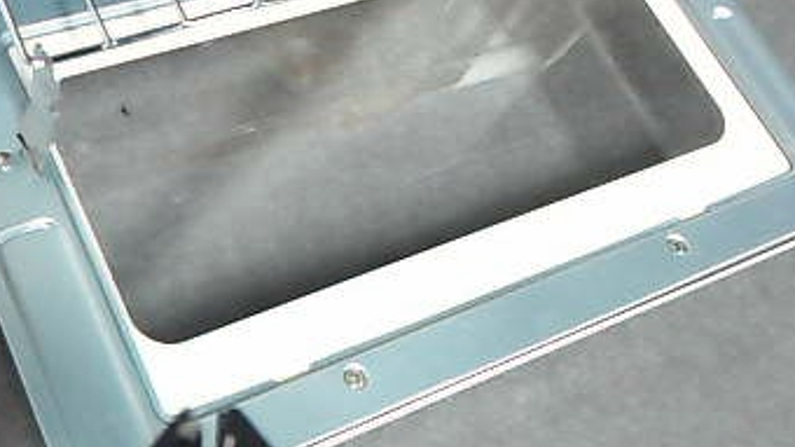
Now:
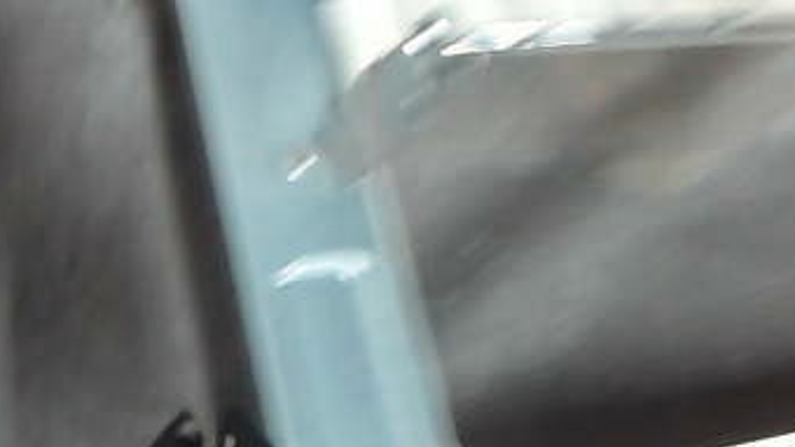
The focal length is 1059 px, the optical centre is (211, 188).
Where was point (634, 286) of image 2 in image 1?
[313, 198]
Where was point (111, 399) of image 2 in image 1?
out of view
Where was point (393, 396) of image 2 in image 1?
[89, 302]
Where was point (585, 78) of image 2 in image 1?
[256, 59]
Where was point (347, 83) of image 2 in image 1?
[30, 107]
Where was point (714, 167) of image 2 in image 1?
[367, 100]
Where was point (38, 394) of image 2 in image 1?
out of view
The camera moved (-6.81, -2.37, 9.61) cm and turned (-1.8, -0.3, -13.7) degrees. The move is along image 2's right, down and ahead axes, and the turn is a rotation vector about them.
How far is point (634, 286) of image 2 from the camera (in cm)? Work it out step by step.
Match in image 1: (313, 198)
Lens distortion: small
Corrected for the turn = (313, 198) rotated by (1.8, 0.3, 13.7) degrees = (317, 190)
Parallax in x = 317 - 634 = -317 px
Pixels from centre = 317 - 211 = 106 px
Depth = (focal length · move right - pixels from centre · move ahead) / parallax = (1059 · (-6.81) - 106 · 9.61) / (-317) = (-7211.79 - 1018.66) / (-317) = -8230.45 / (-317) = 26.0 cm
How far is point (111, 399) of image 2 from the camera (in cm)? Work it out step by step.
Match in image 1: out of view, so can't triangulate
Estimated depth ≈ 21.1 cm
